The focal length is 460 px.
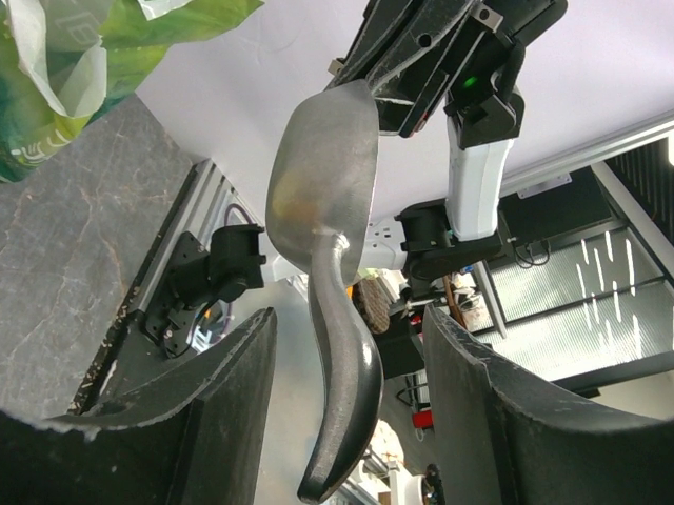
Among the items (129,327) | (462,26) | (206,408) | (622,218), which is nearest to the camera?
(206,408)

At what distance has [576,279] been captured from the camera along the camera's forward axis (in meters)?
4.164

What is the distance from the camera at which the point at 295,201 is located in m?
0.171

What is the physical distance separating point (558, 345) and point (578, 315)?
0.339 meters

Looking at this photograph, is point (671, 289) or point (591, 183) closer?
point (591, 183)

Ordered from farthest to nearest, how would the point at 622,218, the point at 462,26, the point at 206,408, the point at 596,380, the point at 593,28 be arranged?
the point at 622,218 > the point at 596,380 > the point at 593,28 > the point at 462,26 > the point at 206,408

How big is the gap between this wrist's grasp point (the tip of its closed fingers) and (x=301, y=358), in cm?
81.4

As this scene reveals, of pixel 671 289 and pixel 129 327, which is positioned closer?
pixel 129 327

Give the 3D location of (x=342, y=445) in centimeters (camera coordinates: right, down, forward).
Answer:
(0.1, 4.7, 10.9)

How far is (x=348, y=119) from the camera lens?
18.1 cm

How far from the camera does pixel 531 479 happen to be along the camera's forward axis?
61 mm

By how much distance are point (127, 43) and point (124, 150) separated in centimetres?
35.5

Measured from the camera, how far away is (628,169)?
15.093ft

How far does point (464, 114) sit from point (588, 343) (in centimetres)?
423.1

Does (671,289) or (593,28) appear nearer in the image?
(593,28)

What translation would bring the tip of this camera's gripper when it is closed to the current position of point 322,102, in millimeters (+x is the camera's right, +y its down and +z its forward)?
(-10, -83, 45)

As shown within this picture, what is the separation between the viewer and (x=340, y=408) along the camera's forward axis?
114 millimetres

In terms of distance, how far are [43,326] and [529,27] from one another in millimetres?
526

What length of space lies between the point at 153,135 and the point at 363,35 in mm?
569

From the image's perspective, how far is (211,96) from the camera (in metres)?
0.795

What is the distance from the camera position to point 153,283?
62.0 cm

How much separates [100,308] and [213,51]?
1.475 feet

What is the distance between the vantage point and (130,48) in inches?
14.67

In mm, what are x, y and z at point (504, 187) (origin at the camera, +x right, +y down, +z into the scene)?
(333, -128, 888)

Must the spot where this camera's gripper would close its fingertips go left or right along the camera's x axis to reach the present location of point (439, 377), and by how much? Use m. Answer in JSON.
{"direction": "right", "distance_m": 0.024}

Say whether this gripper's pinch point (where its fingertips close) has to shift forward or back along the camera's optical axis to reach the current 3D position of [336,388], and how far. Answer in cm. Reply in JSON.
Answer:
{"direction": "back", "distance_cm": 3.0}

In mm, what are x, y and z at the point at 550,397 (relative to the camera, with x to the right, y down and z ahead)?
(35, 24, 74)
